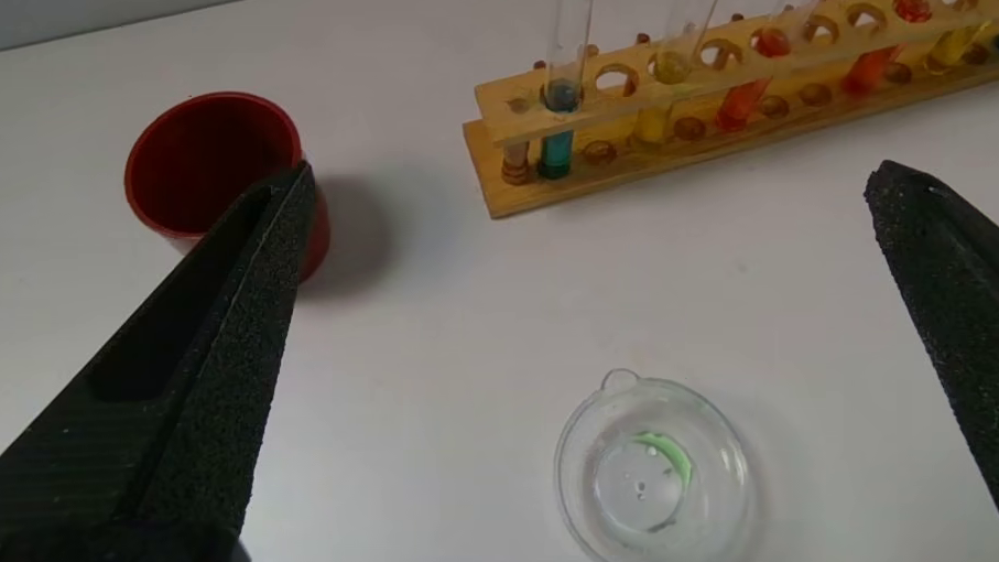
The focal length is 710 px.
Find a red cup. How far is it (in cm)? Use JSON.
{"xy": [218, 143], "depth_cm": 37.8}
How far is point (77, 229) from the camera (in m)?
0.419
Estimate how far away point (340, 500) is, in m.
0.352
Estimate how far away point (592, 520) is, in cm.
34.9
